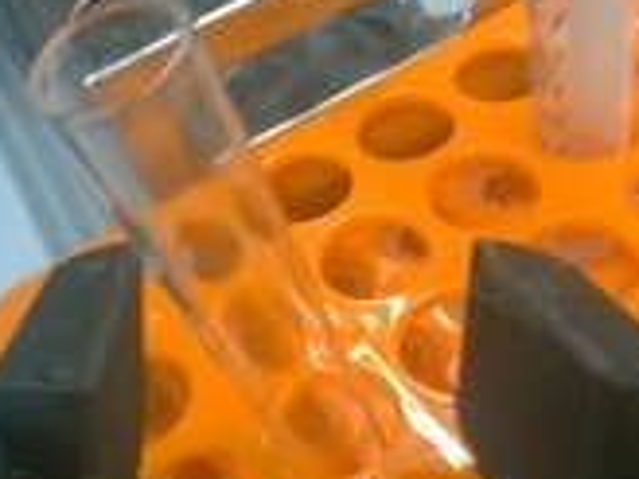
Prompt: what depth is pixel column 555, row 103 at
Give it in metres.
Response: 0.143m

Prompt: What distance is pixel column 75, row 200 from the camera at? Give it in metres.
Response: 0.237m

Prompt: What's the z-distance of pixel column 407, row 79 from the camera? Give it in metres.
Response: 0.170m

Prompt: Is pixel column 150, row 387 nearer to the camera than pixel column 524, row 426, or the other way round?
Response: Pixel column 524, row 426

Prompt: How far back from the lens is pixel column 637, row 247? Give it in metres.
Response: 0.133m

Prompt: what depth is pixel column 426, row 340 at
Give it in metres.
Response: 0.130m

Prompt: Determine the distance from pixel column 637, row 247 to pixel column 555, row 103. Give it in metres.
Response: 0.027m

